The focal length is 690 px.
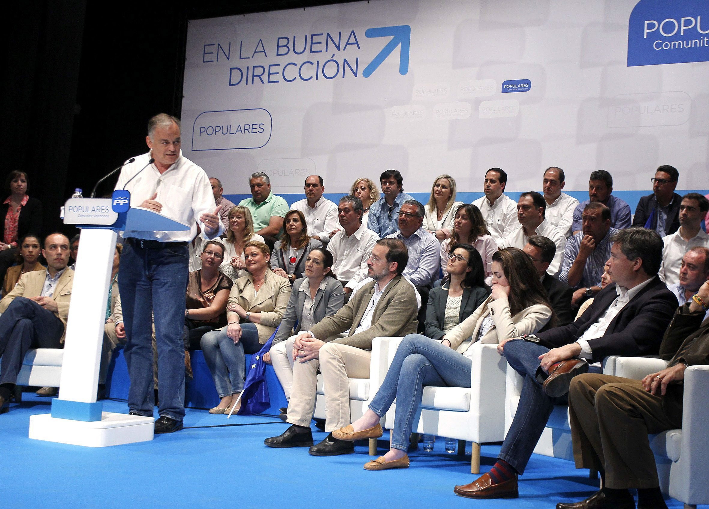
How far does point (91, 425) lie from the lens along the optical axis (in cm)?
307

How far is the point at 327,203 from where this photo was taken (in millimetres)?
6645

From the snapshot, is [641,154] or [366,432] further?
[641,154]

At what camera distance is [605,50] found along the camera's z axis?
20.2 feet

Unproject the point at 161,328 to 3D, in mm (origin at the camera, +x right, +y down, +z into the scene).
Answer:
(-968, 370, 3477)

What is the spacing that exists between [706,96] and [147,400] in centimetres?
504

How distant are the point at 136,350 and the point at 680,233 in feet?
12.4

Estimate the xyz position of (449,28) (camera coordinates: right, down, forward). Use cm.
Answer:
(94, -224, 685)

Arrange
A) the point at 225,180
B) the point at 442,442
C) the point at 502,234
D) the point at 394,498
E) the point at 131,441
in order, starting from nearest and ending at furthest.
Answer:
the point at 394,498 → the point at 131,441 → the point at 442,442 → the point at 502,234 → the point at 225,180

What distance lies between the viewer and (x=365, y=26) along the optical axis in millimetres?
7238

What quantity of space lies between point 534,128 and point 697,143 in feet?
4.50

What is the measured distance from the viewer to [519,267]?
10.8 ft

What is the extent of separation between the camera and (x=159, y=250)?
346 centimetres

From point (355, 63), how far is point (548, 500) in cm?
553

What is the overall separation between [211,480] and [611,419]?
1.48m

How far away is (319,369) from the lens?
3855mm

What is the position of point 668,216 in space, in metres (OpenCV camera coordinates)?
(2.43, -0.29, 5.35)

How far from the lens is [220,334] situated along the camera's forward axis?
482 cm

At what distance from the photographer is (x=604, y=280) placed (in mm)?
3783

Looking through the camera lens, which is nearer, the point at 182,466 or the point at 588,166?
the point at 182,466

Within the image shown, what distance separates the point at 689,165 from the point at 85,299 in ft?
16.2

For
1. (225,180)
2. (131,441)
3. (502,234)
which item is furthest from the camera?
(225,180)

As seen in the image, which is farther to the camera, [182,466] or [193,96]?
[193,96]
